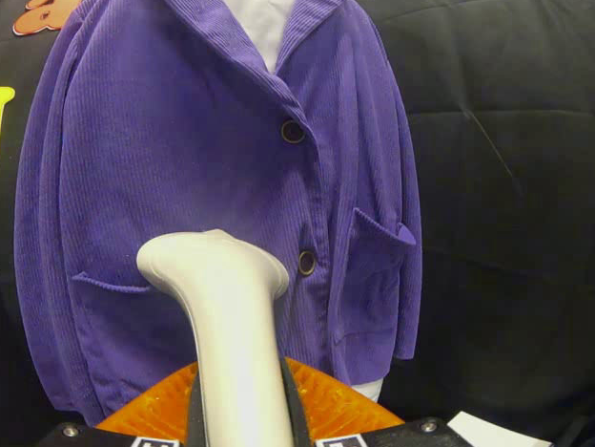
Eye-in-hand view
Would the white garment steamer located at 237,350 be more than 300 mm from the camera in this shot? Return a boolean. False
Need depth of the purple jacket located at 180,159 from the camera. Roughly 219 mm.
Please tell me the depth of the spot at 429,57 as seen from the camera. 663 mm or so.
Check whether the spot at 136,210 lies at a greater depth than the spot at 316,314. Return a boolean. False
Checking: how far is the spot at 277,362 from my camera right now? Depth: 122 mm.
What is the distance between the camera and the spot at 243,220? It's roughly 252 mm from the lens.
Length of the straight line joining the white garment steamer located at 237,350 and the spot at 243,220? Roughly 151 mm in a straight line.
